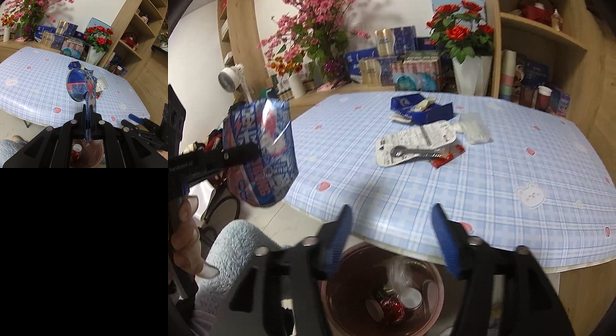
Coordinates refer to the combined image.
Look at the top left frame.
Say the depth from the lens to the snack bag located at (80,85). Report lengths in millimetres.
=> 134 millimetres from the camera.
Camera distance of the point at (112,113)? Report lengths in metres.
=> Its depth is about 0.362 metres.
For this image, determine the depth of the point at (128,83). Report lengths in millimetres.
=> About 864 millimetres.
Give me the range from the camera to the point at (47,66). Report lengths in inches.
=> 17.1 inches.
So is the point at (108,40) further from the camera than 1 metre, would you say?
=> no
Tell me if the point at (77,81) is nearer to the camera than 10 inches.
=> yes
